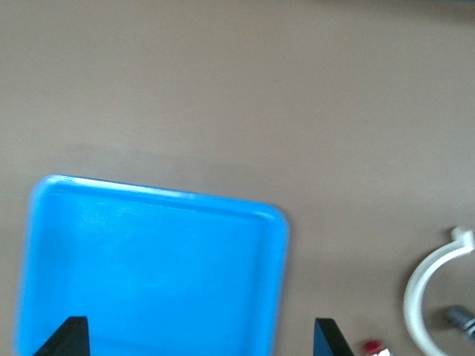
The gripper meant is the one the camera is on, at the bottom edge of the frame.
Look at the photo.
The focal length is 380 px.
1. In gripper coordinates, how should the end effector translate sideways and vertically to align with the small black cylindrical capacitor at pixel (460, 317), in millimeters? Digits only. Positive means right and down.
[291, 110]
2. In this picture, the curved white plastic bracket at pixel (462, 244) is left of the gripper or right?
right
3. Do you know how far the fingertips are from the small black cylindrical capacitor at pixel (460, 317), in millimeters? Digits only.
419
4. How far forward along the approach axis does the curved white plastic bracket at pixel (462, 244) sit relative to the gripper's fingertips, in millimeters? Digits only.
294
